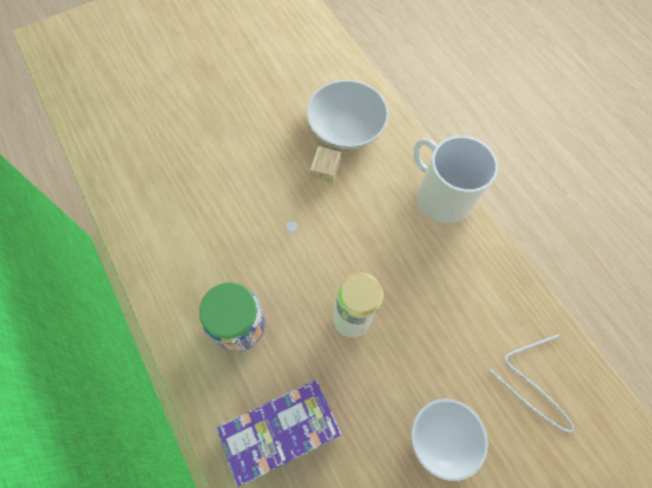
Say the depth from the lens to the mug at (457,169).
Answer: 73.8 cm.
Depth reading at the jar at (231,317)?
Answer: 56.0 cm.
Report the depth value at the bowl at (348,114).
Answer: 79.7 cm.
